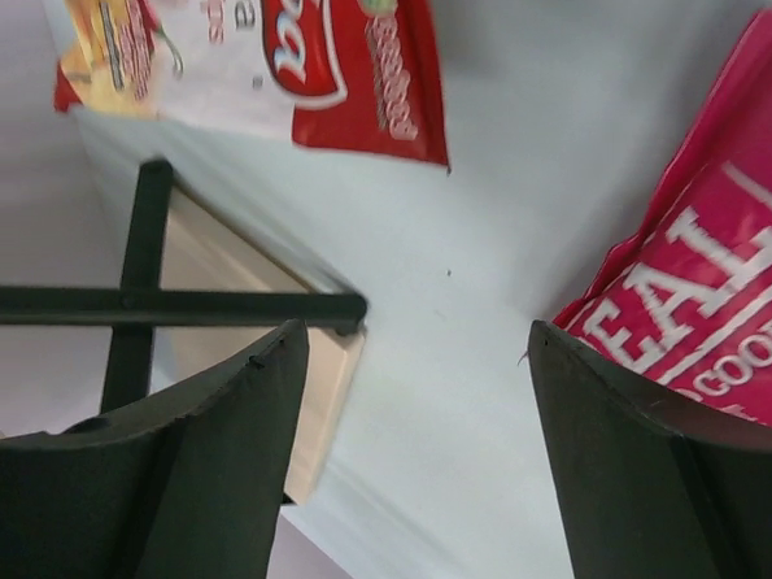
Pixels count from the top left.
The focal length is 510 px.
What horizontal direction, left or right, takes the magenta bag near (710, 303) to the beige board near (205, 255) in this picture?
left
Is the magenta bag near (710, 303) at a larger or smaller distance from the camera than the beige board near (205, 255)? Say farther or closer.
closer
